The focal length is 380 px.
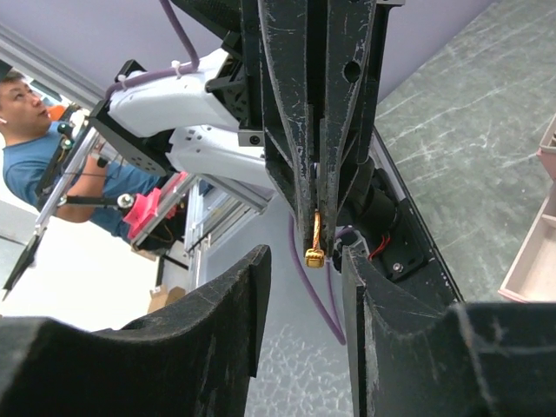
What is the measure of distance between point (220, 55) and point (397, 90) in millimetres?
428

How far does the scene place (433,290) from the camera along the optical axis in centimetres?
42.4

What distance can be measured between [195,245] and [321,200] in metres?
0.919

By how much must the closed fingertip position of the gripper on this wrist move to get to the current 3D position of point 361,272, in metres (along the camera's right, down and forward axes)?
(0.013, 0.001, -0.041)

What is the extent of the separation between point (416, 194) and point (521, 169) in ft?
0.465

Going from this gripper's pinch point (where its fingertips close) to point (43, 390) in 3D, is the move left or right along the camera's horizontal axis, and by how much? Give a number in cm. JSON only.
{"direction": "left", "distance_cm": 3.4}

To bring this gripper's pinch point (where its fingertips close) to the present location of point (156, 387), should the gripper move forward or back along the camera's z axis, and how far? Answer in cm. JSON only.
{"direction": "back", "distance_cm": 9.0}

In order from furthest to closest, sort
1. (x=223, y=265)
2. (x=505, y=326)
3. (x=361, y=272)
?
(x=223, y=265), (x=361, y=272), (x=505, y=326)

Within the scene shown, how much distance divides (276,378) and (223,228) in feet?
1.538

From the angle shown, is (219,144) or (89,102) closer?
(219,144)

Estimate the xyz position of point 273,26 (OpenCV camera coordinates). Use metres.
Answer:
(-0.002, -0.078, 0.163)

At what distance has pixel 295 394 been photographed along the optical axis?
0.510m

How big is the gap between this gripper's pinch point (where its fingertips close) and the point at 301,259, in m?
0.506

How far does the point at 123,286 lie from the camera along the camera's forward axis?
2.954 meters

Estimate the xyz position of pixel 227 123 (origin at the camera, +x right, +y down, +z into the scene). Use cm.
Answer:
(-4.7, -7.9, 36.0)

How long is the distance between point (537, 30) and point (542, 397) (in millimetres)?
632

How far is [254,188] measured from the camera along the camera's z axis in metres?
0.832

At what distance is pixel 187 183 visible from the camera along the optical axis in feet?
4.333

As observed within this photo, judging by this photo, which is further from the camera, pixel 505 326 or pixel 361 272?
pixel 361 272

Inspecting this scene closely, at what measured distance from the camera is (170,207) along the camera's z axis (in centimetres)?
137.3

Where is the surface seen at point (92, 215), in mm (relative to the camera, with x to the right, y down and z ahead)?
(-677, 24, 1465)

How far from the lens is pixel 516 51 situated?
1.637 ft

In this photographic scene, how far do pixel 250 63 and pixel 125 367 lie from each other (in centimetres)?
16.8

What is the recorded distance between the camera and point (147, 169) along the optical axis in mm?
520

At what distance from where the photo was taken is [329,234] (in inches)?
6.12

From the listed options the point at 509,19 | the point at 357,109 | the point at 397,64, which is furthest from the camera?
the point at 397,64
